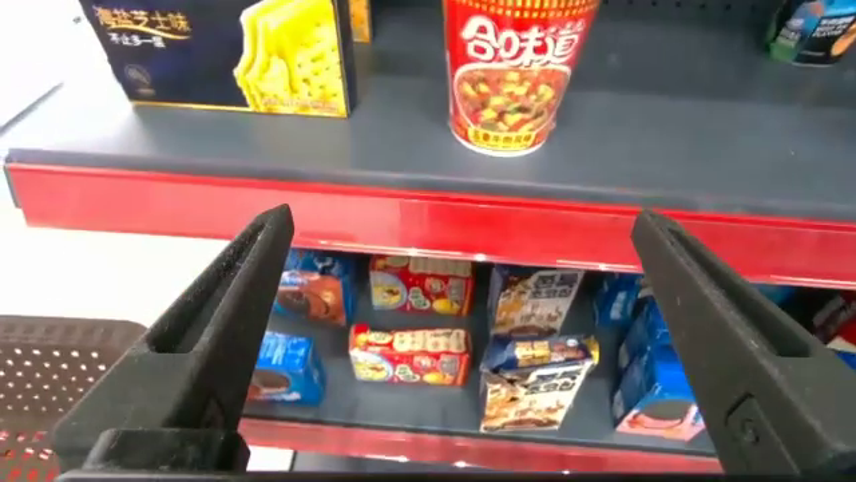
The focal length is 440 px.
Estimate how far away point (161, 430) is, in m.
0.06
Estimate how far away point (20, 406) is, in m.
0.27
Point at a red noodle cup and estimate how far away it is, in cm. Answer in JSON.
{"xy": [515, 39], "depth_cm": 22.0}
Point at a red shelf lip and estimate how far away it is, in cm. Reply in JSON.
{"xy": [352, 218], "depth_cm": 26.3}
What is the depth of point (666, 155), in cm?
28.9
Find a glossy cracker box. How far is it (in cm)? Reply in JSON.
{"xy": [248, 55], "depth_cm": 27.2}
